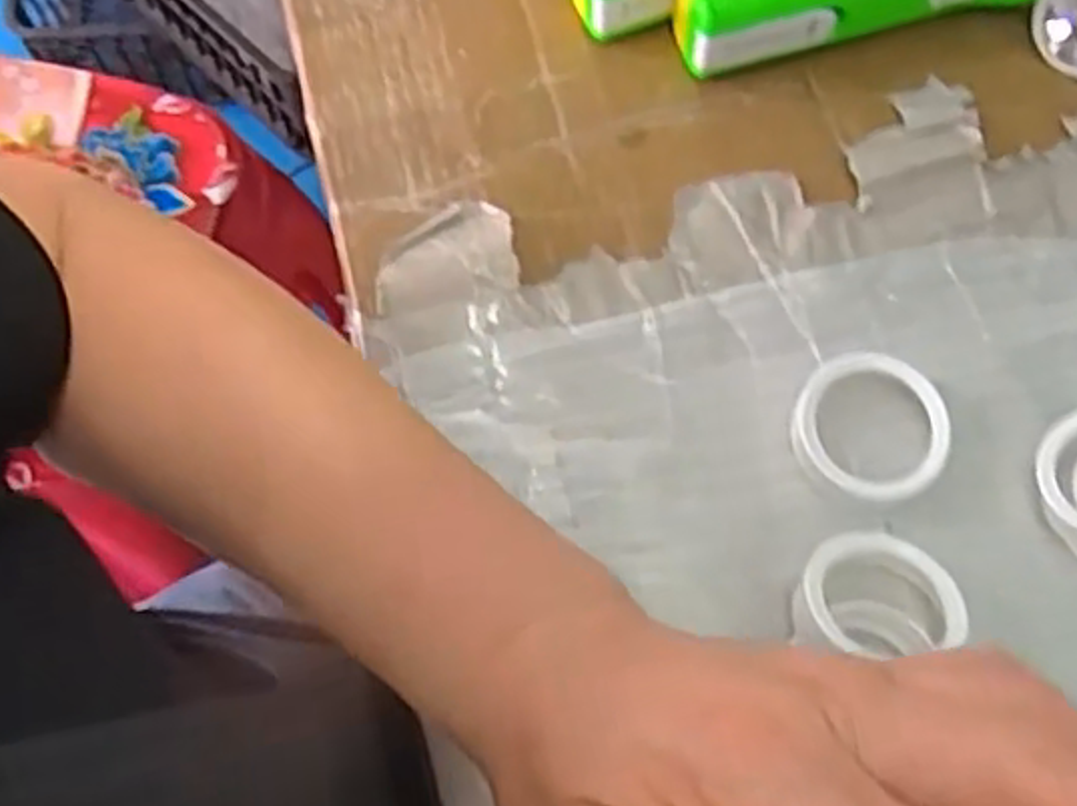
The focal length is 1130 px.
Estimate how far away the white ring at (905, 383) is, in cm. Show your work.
Edge pixels: (790, 428), (952, 428)
Actual span ≈ 5.6 cm
Apparent span = 952 − 790 = 162 px
Depth = focal length × actual span ÷ apparent span = 1130 × 5.6 ÷ 162 = 39.1 cm
